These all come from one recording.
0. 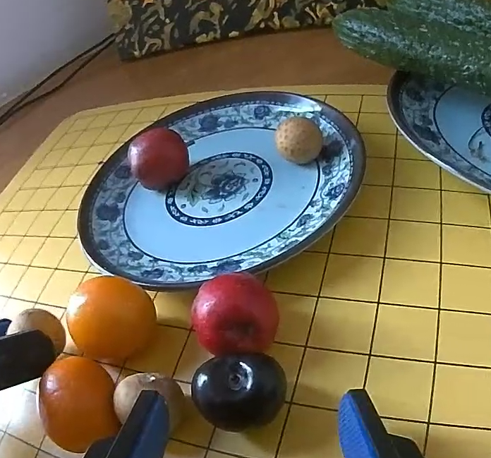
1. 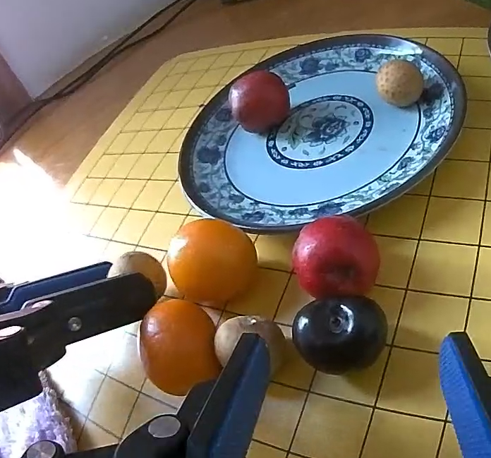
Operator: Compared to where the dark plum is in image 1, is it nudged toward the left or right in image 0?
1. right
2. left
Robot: 2
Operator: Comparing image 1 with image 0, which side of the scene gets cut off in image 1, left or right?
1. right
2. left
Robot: 1
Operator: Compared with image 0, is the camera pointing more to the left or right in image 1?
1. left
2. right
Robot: 1
